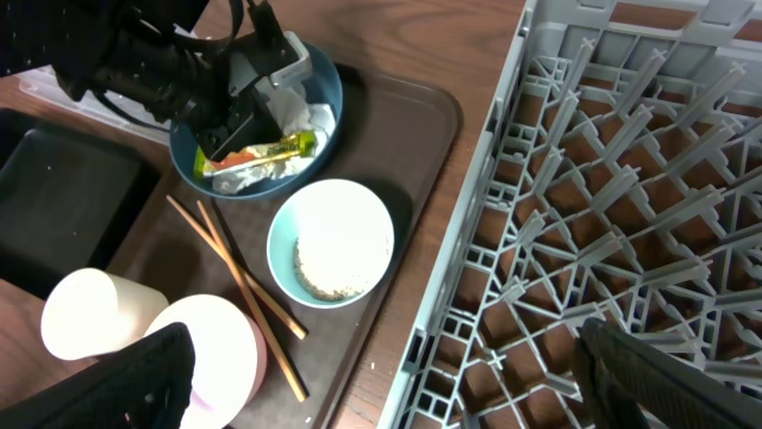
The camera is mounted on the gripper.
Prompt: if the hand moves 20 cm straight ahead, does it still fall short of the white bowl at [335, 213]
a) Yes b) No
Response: a

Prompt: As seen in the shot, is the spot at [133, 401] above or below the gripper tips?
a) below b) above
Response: a

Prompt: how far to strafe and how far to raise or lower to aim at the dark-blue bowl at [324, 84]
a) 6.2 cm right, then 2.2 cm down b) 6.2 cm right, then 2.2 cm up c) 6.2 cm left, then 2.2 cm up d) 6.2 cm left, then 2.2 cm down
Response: c

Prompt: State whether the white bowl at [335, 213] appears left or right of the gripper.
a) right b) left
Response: b

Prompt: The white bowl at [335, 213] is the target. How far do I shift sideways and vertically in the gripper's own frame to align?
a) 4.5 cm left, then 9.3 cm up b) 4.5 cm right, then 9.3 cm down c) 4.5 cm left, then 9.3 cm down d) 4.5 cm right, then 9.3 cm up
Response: c

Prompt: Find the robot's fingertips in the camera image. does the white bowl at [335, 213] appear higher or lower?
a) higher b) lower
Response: a

